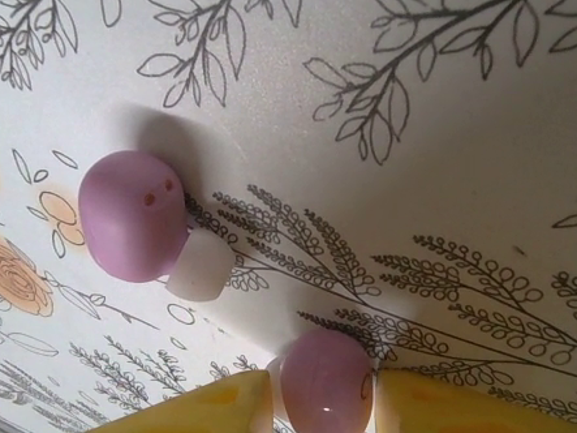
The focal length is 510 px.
Input: I'm about to grab the pink earbud at (133, 211). How wide is it?
Output: About 0.016 m.
Input: How long is the pink earbud at (133, 211) at its longest point?
Output: About 0.026 m.
Input: Estimate the camera's range to the pink earbud at (133, 211).
Output: About 0.072 m.
